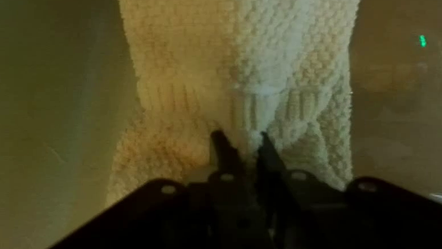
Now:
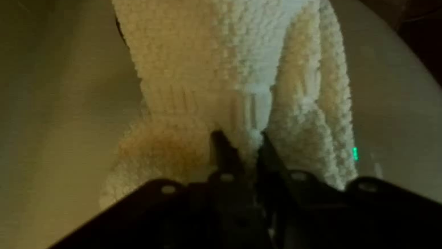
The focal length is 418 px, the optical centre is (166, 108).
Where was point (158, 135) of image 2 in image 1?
moved
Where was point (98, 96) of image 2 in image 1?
hidden
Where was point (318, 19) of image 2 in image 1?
moved
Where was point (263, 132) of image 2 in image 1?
moved
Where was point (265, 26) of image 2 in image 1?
moved
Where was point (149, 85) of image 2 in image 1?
moved
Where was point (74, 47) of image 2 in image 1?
out of view
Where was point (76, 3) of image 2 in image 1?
out of view
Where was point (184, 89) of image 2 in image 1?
moved
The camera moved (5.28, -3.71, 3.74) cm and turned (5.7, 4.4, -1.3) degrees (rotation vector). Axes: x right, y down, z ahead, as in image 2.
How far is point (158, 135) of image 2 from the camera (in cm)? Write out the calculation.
Match in image 1: it moved, so can't triangulate
Depth by eye ≈ 17.1 cm
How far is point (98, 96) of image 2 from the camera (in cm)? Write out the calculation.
Match in image 1: hidden, so can't triangulate
Depth by eye ≈ 54.1 cm
